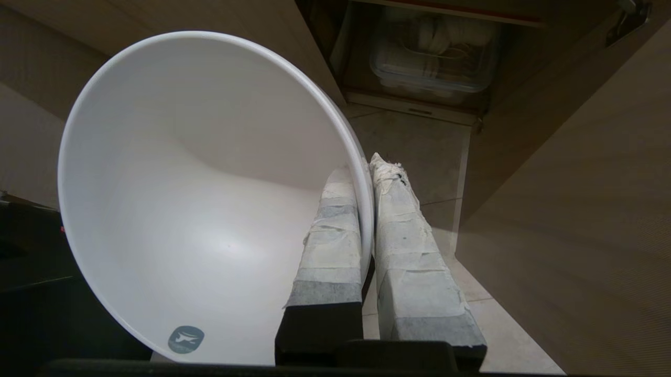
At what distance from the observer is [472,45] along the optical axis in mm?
843

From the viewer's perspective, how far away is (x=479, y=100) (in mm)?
963

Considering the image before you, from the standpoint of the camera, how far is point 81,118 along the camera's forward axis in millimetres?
119

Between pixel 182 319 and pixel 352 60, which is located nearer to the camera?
pixel 182 319

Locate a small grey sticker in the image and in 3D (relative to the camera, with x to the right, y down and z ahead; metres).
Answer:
[185, 340], at (-0.061, 0.062, 0.137)

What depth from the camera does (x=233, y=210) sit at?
0.569 ft

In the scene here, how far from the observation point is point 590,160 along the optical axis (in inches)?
15.23

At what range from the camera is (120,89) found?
121mm

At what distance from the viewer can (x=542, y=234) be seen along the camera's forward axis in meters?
0.483

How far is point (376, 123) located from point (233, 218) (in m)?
1.010

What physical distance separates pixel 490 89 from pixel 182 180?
0.904 meters

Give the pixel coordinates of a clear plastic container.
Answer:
(434, 57)

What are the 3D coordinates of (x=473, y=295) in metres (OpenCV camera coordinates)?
(0.430, 0.338, 1.058)

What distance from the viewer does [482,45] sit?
0.841 m

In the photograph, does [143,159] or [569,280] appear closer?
[143,159]

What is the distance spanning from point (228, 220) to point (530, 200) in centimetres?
51.8

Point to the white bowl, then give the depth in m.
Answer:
(199,209), 0.168 m

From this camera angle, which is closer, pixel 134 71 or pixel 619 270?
pixel 134 71

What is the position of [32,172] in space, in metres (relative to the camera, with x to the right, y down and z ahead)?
(-0.963, -0.049, 1.068)
